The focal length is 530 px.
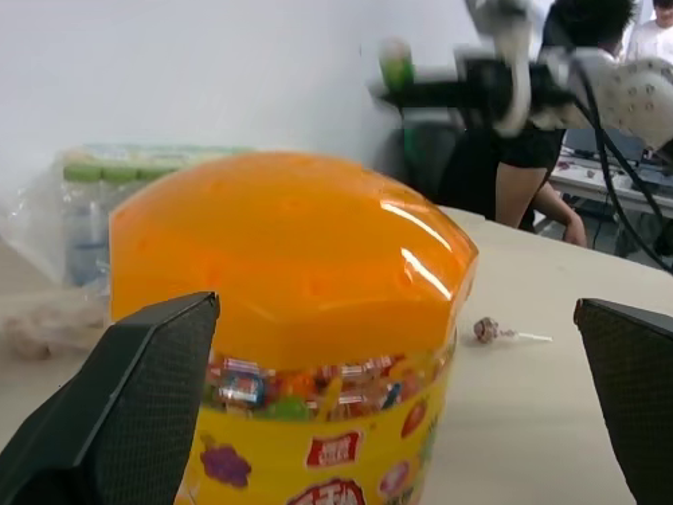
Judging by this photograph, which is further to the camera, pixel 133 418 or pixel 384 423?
pixel 384 423

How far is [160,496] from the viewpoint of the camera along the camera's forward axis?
7.3cm

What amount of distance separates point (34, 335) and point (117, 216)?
30.3 cm

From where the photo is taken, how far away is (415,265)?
0.16 meters

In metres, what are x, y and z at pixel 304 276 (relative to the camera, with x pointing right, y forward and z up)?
(-0.009, 0.143, -0.006)

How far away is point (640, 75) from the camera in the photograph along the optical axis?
0.36 metres

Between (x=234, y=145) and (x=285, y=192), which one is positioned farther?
(x=234, y=145)

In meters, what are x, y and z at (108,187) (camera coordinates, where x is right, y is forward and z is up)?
(-0.234, 0.555, 0.066)

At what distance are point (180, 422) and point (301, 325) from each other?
2.44 inches

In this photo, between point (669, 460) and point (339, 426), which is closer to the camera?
point (669, 460)

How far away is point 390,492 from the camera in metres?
0.18

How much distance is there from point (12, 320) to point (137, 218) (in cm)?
34.4

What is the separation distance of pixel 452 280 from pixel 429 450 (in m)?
0.08

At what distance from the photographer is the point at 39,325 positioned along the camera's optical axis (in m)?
0.42

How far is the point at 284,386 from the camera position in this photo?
0.15 m

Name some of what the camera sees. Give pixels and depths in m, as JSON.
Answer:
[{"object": "jar", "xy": [294, 360], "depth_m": 0.145}]

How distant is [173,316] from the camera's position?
82 millimetres

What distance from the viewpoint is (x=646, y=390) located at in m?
0.08
